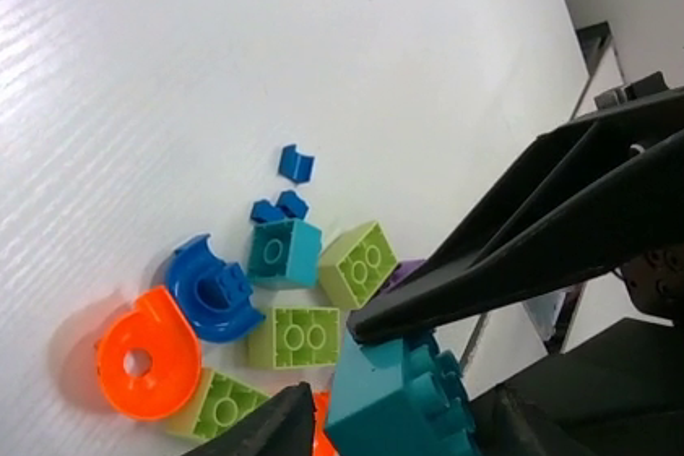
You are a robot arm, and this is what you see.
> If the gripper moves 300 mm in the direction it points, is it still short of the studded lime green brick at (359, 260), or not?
no
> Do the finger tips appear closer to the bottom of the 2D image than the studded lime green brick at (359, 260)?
yes
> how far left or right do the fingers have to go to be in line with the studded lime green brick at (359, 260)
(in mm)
left: 32 mm
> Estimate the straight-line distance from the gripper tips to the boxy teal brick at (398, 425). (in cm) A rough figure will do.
2 cm
